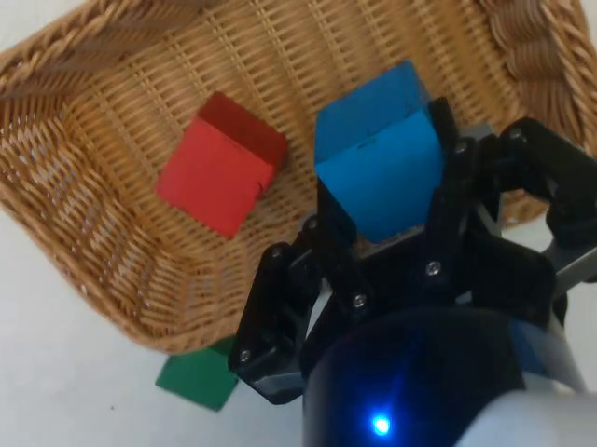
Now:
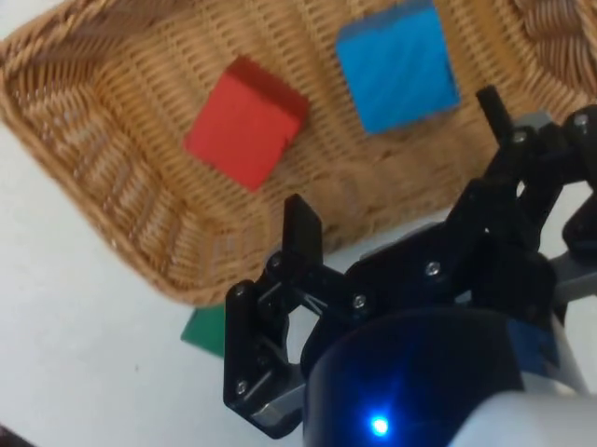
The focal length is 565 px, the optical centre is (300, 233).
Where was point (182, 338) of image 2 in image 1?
[156, 384]
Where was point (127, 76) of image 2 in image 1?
[97, 111]
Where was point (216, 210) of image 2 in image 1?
[193, 249]
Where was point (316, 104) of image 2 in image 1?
[295, 142]
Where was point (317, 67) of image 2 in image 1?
[295, 104]
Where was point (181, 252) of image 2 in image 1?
[155, 295]
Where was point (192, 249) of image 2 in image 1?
[167, 291]
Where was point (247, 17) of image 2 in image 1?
[222, 51]
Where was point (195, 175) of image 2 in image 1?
[170, 213]
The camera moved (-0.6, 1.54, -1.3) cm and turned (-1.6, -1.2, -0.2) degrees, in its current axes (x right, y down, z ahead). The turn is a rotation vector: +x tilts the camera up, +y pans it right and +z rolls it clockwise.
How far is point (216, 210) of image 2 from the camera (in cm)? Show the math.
Same point in image 1: (193, 249)
Lens distortion: small
Without the rotation = (193, 249) rotated by (1.6, 1.2, 0.2) degrees = (205, 233)
Shift in y = 233 − 210 = 23 px
Pixels from centre = 233 − 233 = 0 px
Depth = (focal length × move down − pixels from centre × move ahead) ÷ shift = (565 × 1.54 − 0 × (-1.3)) ÷ 23 = (870.1 − 0) ÷ 23 = 870.1 ÷ 23 = 37.8 cm
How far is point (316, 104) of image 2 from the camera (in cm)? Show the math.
Same point in image 1: (295, 142)
Lens distortion: small
Without the rotation = (295, 142) rotated by (1.6, 1.2, 0.2) degrees = (307, 126)
Shift in y = 126 − 104 = 22 px
Pixels from centre = 126 − 233 = -107 px
Depth = (focal length × move down − pixels from centre × move ahead) ÷ shift = (565 × 1.54 − (-107) × (-1.3)) ÷ 22 = (870.1 − 139.1) ÷ 22 = 731 ÷ 22 = 33.2 cm
